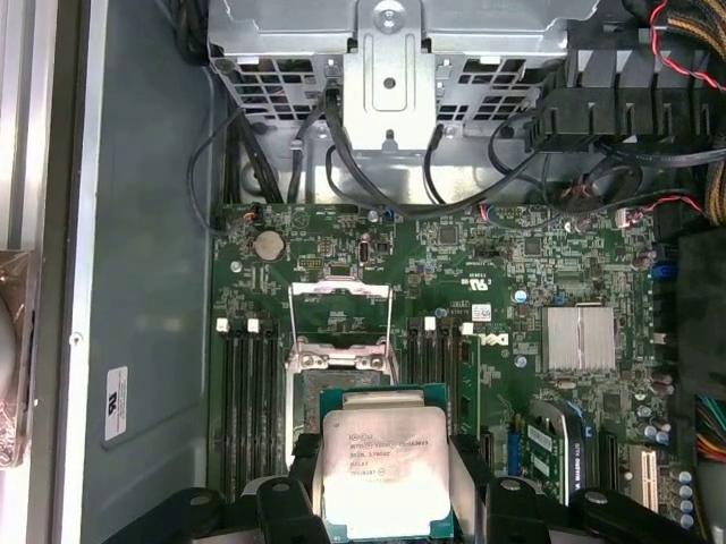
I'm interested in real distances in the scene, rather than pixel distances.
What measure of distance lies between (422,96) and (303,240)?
0.13 meters

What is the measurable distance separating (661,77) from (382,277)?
19.5 centimetres

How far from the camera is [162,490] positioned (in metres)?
0.25

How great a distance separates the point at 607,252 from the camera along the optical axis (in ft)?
1.01

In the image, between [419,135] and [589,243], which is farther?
[589,243]

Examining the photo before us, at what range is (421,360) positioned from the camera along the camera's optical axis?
0.30m

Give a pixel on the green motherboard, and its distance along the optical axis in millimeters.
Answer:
[498, 260], 309 millimeters

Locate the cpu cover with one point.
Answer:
(340,286)

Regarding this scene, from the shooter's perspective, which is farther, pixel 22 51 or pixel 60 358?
pixel 22 51

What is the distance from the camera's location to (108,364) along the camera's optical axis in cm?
19.2

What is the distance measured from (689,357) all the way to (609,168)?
0.13m

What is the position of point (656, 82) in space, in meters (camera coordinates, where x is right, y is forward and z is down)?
(0.161, 0.242, -0.106)

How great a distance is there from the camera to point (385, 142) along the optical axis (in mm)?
234

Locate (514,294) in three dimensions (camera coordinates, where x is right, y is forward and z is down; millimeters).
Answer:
(105, 306, 12)

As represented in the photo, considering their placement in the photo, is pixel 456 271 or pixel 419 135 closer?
pixel 419 135

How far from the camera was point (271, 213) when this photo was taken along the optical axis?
31.4 cm

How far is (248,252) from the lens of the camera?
12.30 inches

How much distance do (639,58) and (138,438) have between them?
12.68 inches

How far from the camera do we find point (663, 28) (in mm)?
223
